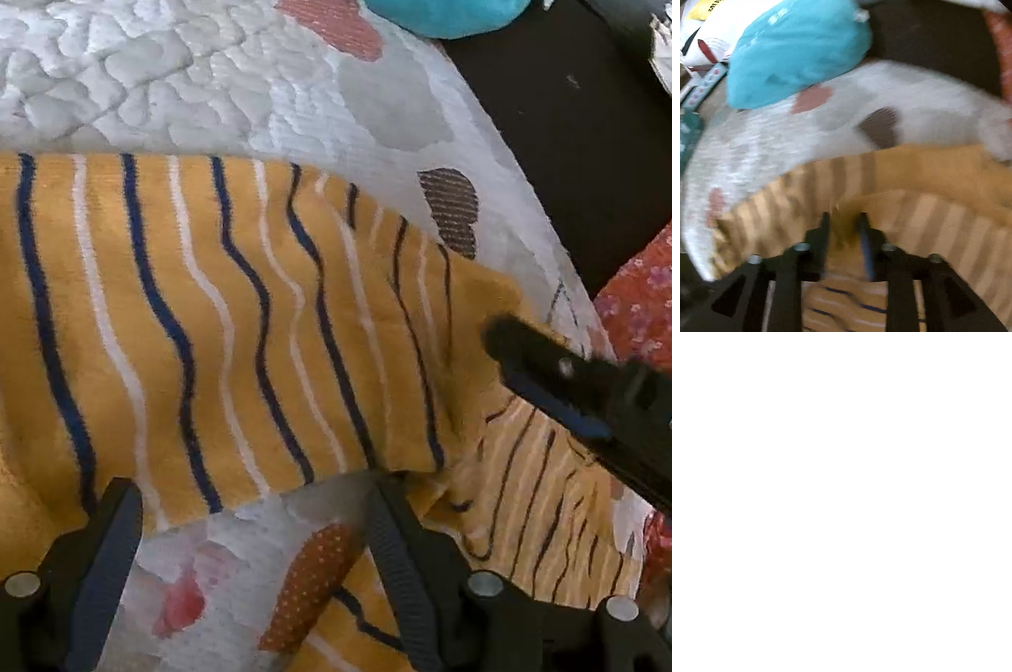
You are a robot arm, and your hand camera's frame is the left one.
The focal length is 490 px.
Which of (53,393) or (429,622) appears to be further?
(53,393)

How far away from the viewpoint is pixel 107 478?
127 millimetres

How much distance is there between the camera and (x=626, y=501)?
553 mm

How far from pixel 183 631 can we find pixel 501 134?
1.745 feet

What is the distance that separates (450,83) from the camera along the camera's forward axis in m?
0.402

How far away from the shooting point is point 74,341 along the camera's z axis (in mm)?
133

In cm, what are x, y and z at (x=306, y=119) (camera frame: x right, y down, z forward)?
(-1.3, -12.0, 25.3)

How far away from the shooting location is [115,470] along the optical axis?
130 millimetres

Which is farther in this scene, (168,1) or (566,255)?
(566,255)

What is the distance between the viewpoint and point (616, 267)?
1.752ft

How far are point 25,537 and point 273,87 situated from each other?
9.42 inches

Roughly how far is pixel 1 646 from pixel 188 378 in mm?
113

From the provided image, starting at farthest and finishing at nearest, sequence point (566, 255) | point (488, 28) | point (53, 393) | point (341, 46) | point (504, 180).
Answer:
point (566, 255), point (504, 180), point (488, 28), point (341, 46), point (53, 393)

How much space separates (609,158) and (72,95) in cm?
52.1

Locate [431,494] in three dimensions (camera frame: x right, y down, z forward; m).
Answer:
(0.043, 0.069, 0.205)

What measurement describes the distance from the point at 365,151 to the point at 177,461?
0.215 meters

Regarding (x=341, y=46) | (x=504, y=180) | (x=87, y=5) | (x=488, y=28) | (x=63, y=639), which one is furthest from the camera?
(x=504, y=180)

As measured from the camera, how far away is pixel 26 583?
0.214 ft

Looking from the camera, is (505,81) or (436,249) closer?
(436,249)

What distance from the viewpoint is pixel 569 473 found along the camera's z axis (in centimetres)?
36.2

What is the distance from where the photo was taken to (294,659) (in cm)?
16.0

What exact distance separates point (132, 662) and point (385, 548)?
100 millimetres

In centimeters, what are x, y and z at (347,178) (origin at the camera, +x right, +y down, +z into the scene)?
(0.8, -8.8, 26.6)
